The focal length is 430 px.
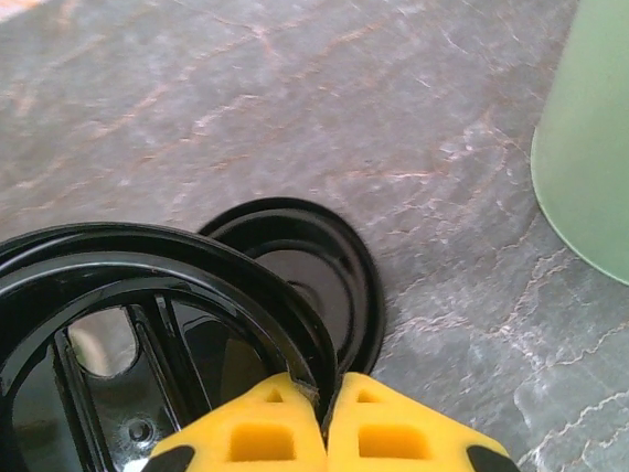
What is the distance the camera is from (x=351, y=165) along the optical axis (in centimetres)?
20.3

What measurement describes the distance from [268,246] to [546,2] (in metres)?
0.171

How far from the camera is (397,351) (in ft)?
0.570

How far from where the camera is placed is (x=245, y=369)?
0.331 feet

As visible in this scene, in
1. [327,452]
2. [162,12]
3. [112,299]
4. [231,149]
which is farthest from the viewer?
[162,12]

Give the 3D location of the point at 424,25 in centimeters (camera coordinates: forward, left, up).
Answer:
(21.2, -5.5, 10.5)

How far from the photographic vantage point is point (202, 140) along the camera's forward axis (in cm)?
23.4

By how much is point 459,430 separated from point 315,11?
22.9 centimetres

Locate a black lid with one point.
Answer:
[137,350]

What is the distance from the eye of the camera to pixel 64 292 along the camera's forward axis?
3.39 inches

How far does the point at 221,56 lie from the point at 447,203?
155mm

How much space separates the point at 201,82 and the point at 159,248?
190 mm

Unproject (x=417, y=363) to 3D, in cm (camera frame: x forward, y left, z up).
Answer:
(17.0, -4.1, -5.1)

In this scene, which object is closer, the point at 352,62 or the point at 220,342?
the point at 220,342

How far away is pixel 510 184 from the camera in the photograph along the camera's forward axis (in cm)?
17.8

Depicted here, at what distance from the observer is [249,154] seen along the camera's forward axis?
0.222m

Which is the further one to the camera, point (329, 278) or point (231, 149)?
point (231, 149)

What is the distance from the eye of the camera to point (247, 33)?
0.245m
